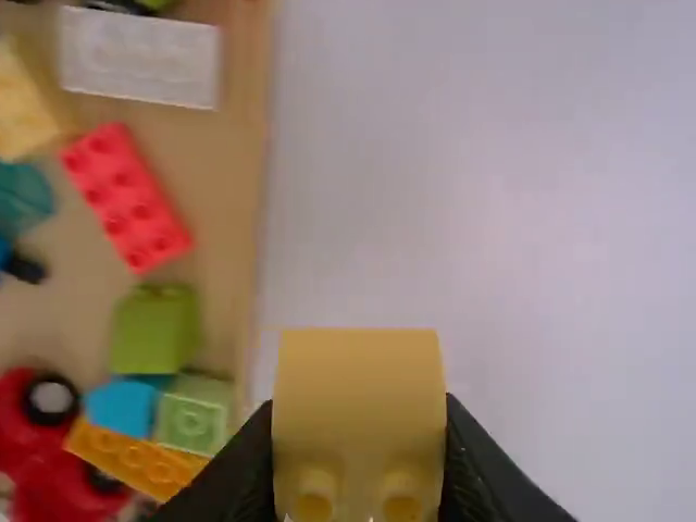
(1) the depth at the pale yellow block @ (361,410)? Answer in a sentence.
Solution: It's roughly 3.1 inches from the lens.
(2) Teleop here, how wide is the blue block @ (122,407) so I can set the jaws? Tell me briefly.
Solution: Maybe 1.1 inches.
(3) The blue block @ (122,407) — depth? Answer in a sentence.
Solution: I'd estimate 7.8 inches.
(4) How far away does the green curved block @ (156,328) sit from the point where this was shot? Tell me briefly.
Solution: Maybe 7.6 inches.
